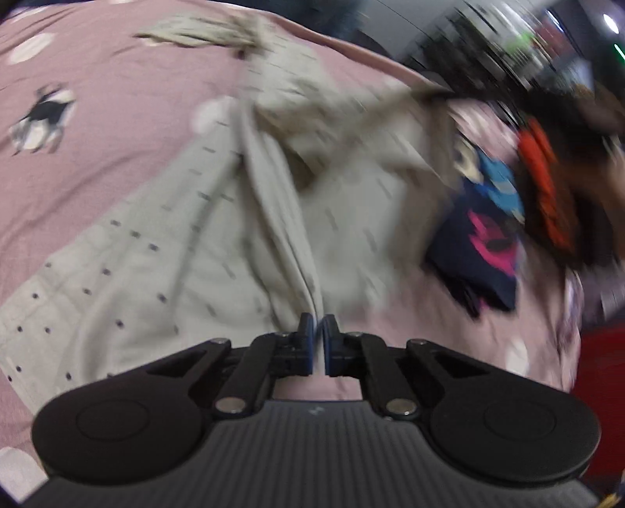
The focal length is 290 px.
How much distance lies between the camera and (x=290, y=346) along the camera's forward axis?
0.332ft

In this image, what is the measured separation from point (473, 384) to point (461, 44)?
121.6cm

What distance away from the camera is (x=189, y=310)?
17.3cm

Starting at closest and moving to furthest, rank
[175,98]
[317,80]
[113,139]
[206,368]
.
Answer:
1. [206,368]
2. [113,139]
3. [175,98]
4. [317,80]

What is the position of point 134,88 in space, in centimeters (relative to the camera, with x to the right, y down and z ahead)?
(-16.8, -15.0, 19.7)

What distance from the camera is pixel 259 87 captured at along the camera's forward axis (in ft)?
0.781

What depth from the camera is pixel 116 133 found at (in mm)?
181

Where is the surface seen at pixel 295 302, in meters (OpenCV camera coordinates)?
(-0.012, 0.032, 0.177)

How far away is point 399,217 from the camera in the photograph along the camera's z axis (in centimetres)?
19.6

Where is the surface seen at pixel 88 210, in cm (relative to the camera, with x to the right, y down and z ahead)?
(-15.9, -2.8, 15.5)

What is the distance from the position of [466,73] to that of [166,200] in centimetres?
109.1

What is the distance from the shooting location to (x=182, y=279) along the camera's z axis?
0.175 metres

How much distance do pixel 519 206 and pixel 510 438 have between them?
459 mm

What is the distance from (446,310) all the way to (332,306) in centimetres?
16.5

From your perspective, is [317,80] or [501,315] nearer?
[317,80]

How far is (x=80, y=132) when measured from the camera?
16.2cm

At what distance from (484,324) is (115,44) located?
545mm

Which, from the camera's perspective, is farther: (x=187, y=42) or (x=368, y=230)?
(x=187, y=42)

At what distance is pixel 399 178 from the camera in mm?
193

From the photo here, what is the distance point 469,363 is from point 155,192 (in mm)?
211

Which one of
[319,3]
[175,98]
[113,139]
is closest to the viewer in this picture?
[113,139]

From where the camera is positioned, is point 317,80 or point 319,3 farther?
point 319,3

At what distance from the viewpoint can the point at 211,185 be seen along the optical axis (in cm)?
20.1
